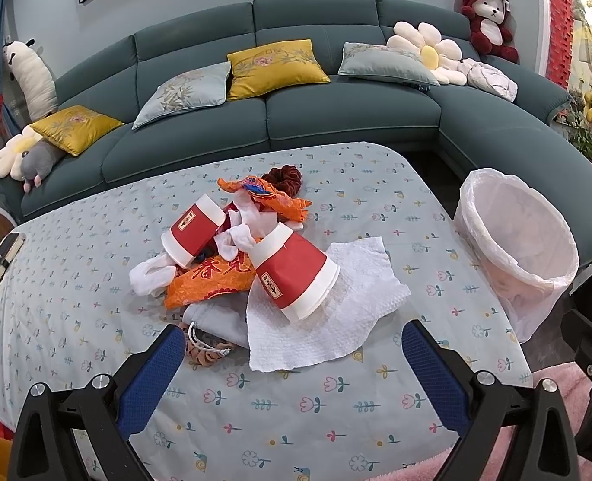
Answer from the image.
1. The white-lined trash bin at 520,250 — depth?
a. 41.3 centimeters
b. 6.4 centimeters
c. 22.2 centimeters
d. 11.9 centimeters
a
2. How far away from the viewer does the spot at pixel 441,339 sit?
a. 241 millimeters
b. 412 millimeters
a
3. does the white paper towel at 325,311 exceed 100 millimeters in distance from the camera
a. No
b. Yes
b
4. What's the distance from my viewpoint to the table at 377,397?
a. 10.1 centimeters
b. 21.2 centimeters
b
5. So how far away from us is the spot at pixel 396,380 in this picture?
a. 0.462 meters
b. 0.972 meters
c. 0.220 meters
c
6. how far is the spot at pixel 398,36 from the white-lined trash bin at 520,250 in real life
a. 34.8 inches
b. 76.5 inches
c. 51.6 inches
c
